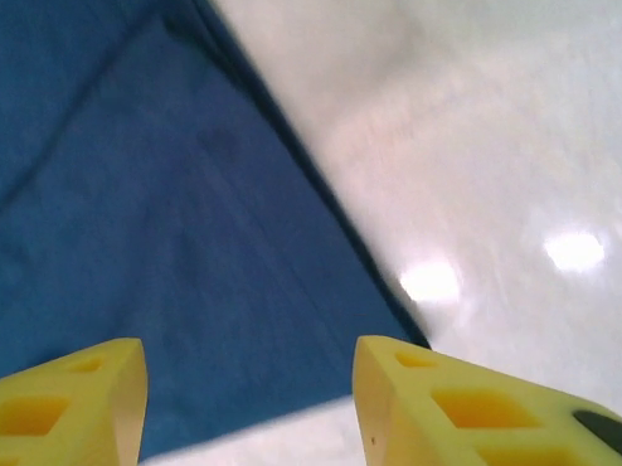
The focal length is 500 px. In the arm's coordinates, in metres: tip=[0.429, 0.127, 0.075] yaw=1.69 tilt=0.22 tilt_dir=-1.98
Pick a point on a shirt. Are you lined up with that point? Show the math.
Shirt: at (32, 125)
Going straight down, the gripper lands at: (285, 224)
Error right in the picture ≈ -0.079 m
Error up in the picture ≈ 0.030 m
Picture right, in the arm's axes = (cos(yaw), sin(yaw)) = (cos(1.69), sin(1.69)) = (-0.119, 0.993)
Picture up, in the arm's axes = (-sin(yaw), cos(yaw)) = (-0.993, -0.119)
Move = error right × picture right + error up × picture up = -0.079 × (-0.119, 0.993) + 0.030 × (-0.993, -0.119) = (-0.020, -0.082) m
Goal = tip + move = (0.429, 0.127) + (-0.020, -0.082) = (0.409, 0.045) m
Length of the move = √((-0.020)² + (-0.082)²) = 0.084 m
Lined up (within 0.02 m)? 0.084 ≥ 0.02, so no
